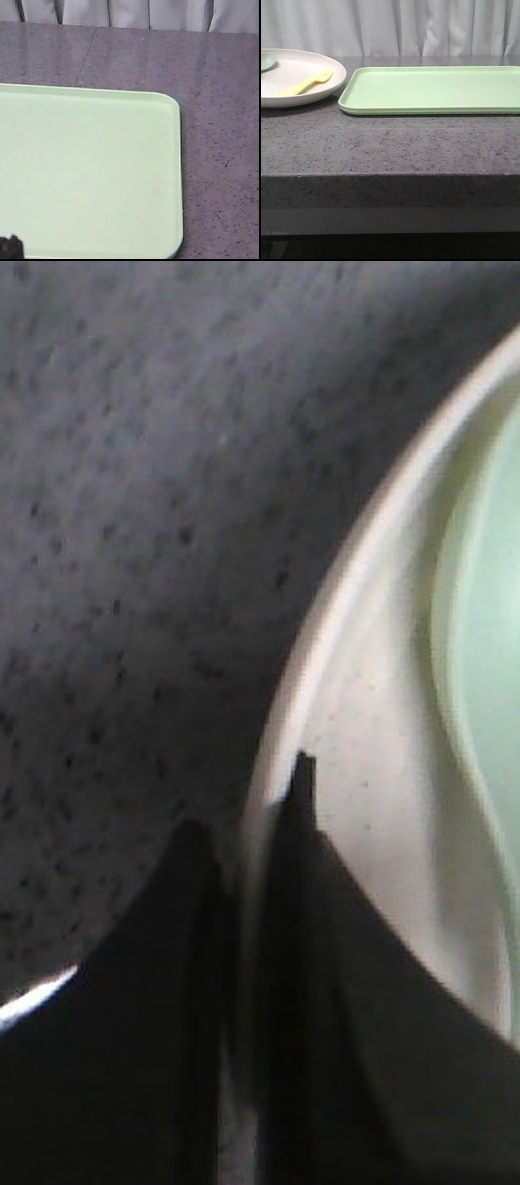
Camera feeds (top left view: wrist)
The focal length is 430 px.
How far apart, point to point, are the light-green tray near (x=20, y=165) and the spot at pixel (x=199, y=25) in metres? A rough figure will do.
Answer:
0.42 meters.
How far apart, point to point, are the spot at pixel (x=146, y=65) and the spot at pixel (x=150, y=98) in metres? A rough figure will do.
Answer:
0.10 meters.
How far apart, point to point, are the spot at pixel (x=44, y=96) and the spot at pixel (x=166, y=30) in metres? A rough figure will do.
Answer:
0.28 meters.
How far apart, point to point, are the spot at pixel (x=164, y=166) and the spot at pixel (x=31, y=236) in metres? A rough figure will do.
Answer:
0.15 meters.
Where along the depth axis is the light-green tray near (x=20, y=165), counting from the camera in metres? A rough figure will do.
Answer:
0.44 meters.
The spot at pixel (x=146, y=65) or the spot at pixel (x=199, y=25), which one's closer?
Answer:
The spot at pixel (x=146, y=65).
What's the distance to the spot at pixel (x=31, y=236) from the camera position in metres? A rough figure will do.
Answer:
0.36 meters.
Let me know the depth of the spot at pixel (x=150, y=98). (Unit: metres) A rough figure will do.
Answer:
0.54 meters.
